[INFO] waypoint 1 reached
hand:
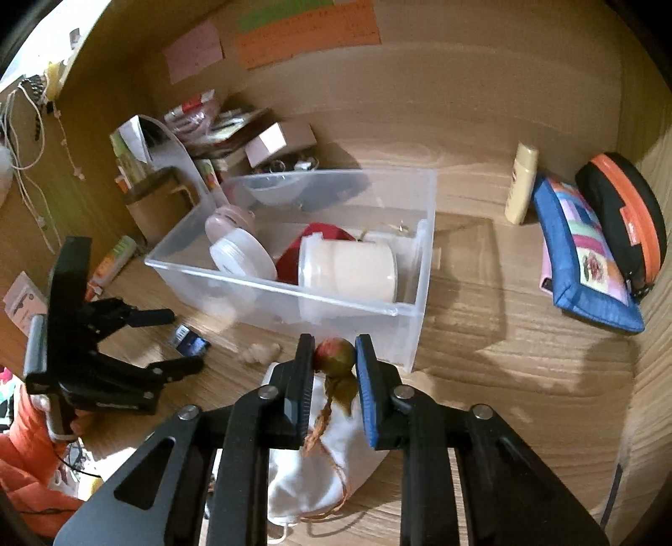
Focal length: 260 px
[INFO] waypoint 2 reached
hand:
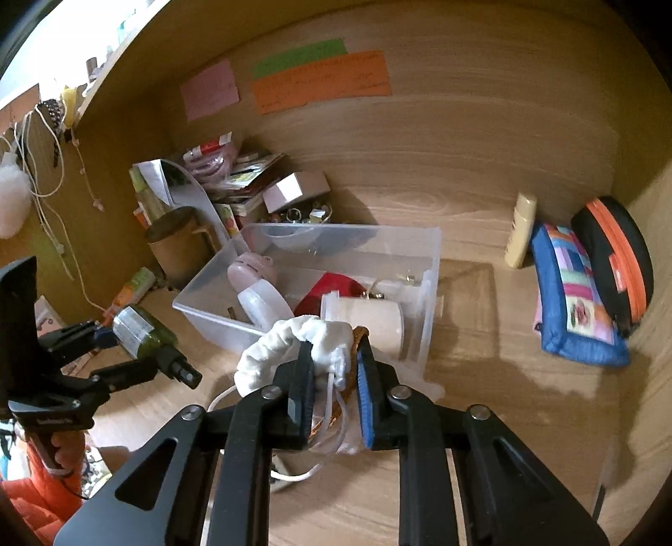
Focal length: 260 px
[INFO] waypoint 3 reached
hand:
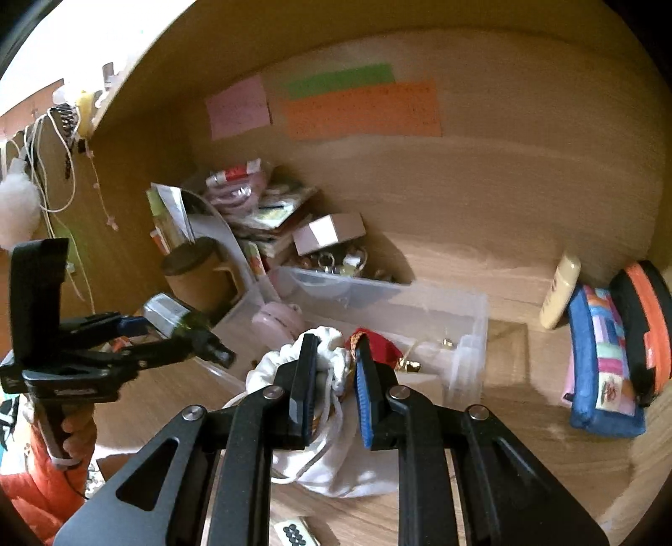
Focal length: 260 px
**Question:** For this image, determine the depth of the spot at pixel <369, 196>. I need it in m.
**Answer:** roughly 0.334 m

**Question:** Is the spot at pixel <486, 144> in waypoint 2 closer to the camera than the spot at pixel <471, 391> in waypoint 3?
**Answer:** no

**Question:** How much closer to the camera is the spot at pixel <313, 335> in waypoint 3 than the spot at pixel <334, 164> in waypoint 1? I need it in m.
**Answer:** 0.243 m

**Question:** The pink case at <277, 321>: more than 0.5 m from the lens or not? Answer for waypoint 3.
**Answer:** no

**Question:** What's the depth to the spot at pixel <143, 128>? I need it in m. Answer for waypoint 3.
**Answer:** roughly 0.327 m

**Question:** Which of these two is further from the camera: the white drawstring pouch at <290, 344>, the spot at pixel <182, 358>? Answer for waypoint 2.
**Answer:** the spot at pixel <182, 358>

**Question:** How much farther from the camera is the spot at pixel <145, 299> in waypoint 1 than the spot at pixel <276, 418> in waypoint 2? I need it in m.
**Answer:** 0.218 m

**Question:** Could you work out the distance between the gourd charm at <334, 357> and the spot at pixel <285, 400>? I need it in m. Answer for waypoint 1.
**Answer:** roughly 0.036 m

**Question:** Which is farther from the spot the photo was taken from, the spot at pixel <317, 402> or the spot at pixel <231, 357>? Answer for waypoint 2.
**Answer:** the spot at pixel <231, 357>

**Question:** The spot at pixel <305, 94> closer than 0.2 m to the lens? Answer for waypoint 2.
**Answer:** no

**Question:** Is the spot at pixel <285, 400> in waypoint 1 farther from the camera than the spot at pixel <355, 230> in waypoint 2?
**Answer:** no

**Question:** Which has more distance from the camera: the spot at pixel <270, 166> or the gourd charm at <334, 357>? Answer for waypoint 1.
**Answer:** the spot at pixel <270, 166>

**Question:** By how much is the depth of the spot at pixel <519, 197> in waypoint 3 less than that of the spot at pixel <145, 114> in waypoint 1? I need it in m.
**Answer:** 0.119 m

